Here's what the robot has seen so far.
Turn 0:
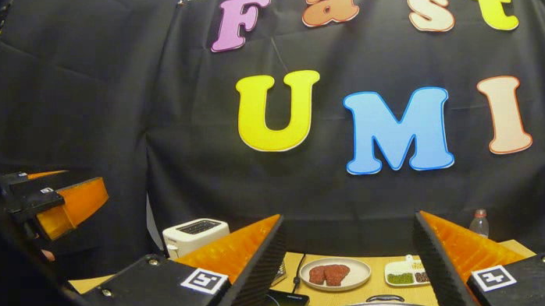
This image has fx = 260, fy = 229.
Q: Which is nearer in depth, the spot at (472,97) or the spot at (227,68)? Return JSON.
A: {"estimate": "spot at (472,97)"}
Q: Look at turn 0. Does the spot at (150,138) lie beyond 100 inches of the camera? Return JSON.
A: {"estimate": false}
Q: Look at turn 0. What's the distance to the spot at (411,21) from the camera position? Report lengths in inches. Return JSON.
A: {"estimate_in": 26.4}
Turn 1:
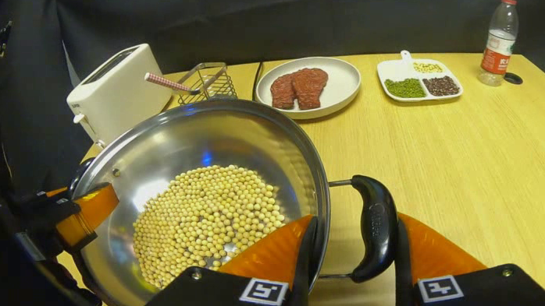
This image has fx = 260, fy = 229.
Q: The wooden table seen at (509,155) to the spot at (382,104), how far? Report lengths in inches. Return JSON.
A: {"estimate_in": 9.7}
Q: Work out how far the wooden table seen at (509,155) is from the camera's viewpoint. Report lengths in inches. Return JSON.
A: {"estimate_in": 9.7}
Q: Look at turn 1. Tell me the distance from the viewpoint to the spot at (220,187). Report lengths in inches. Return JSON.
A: {"estimate_in": 9.7}
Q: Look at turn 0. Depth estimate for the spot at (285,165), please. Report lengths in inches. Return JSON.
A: {"estimate_in": 34.2}
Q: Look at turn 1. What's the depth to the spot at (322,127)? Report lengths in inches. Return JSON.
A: {"estimate_in": 16.0}
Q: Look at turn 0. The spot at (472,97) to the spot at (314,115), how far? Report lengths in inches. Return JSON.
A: {"estimate_in": 21.4}
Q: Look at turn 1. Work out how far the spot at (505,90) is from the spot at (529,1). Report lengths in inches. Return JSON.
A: {"estimate_in": 13.3}
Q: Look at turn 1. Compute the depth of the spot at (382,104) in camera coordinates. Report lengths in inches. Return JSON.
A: {"estimate_in": 16.0}
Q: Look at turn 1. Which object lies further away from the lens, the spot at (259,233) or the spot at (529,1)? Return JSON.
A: {"estimate": "spot at (529,1)"}
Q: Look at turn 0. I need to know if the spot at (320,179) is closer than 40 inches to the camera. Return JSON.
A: {"estimate": true}
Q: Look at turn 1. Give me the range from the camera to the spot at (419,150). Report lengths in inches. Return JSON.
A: {"estimate_in": 12.5}
